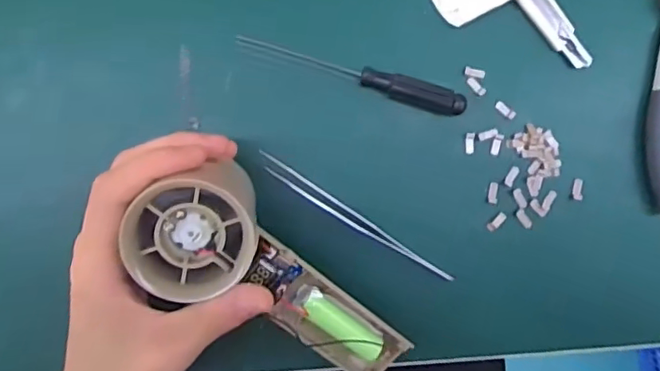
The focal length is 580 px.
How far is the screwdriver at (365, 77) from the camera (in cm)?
32.8
